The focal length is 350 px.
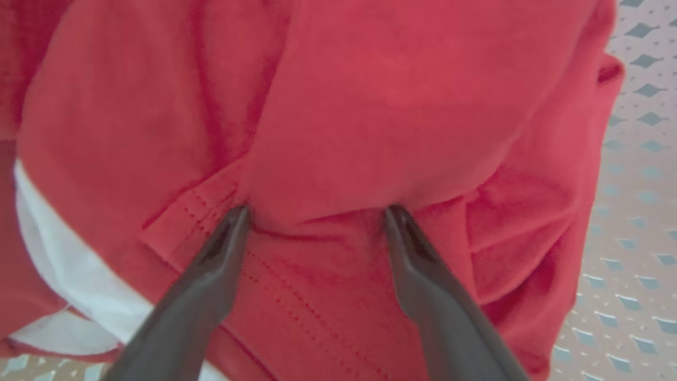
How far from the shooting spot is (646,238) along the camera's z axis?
24.0cm

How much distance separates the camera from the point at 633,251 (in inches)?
9.55

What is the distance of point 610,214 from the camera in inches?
9.34

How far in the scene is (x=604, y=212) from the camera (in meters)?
0.237

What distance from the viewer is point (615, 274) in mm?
246

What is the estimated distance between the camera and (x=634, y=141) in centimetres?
22.2

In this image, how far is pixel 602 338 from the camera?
251 mm

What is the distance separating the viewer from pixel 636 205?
23.4 cm

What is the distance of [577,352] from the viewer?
25.6 centimetres
